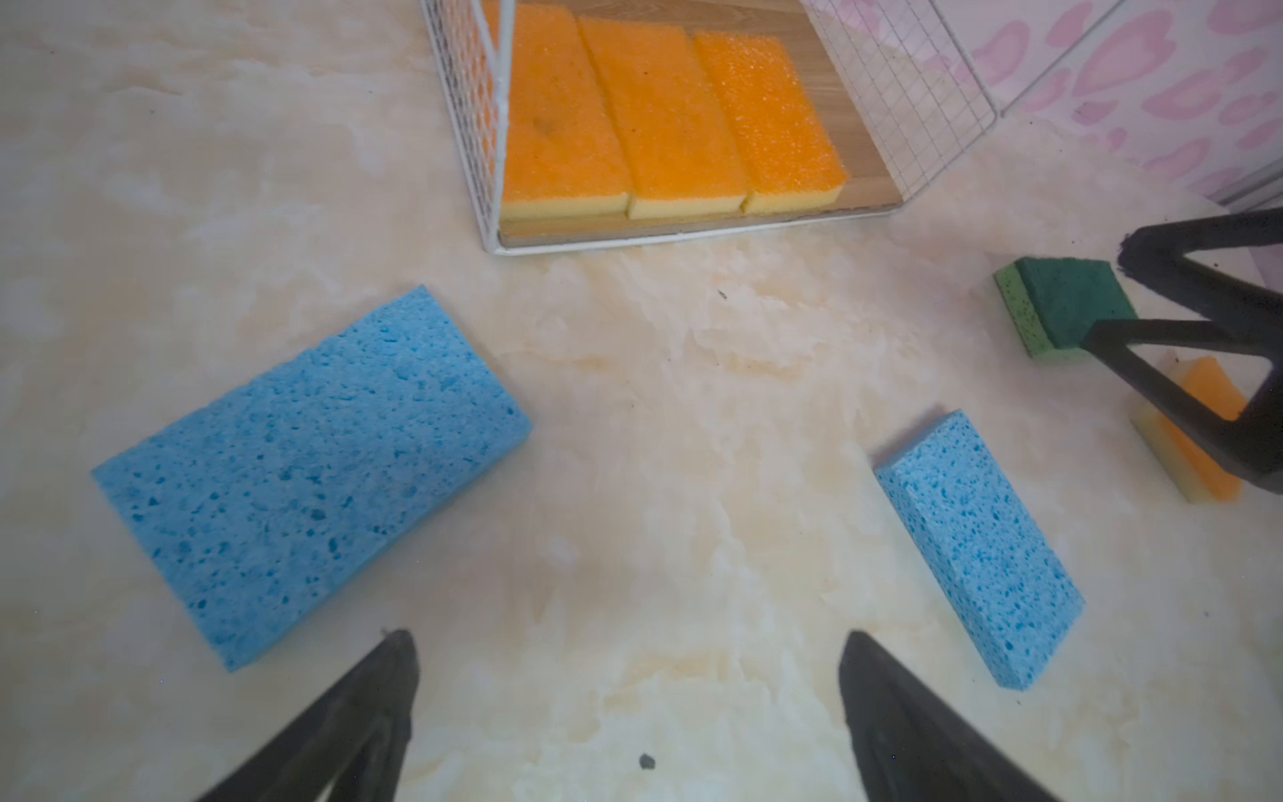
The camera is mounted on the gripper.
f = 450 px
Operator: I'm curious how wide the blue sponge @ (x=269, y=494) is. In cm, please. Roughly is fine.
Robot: 8
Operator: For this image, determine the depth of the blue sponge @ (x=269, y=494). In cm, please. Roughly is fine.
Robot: 15
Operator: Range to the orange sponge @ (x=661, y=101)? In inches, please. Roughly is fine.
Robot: 10
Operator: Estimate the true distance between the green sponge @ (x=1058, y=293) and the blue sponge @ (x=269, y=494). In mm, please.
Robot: 492
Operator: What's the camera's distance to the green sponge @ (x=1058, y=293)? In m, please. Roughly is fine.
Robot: 0.33
